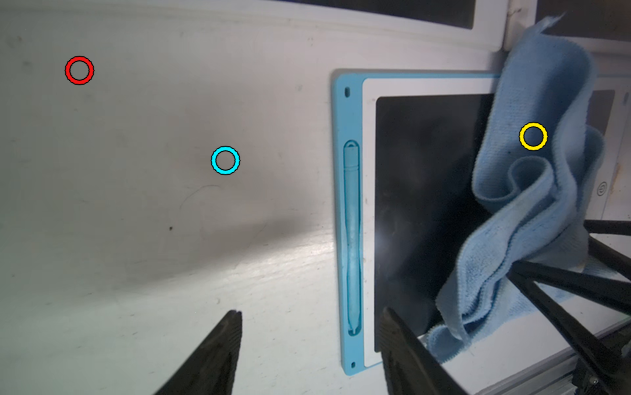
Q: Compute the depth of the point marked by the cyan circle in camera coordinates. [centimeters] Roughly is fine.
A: 11 centimeters.
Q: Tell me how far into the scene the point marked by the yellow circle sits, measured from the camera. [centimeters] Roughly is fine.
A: 16 centimeters.
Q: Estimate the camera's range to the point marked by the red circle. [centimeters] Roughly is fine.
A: 9 centimeters.
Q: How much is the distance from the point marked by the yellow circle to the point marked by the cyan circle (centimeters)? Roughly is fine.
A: 21 centimeters.
